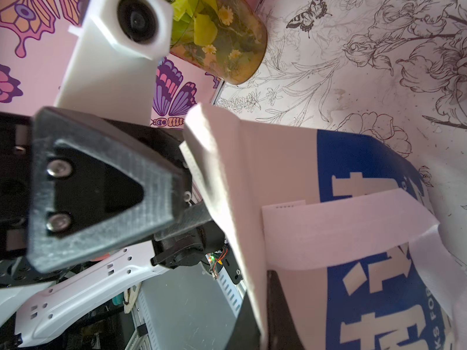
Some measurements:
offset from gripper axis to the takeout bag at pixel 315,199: 2.8 centimetres right, 2.8 centimetres up.
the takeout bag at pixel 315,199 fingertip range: 4.7 centimetres.
